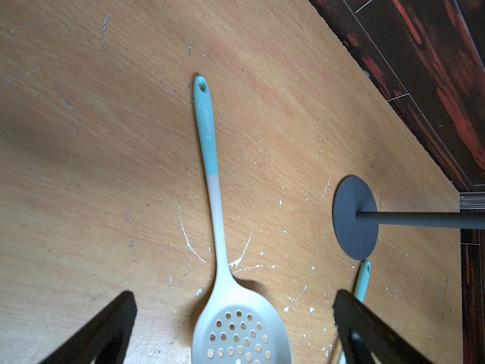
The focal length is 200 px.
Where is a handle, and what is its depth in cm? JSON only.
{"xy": [202, 94], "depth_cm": 22.7}
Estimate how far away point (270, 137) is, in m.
0.287
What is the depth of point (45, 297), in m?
0.154
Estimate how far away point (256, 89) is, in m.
0.284
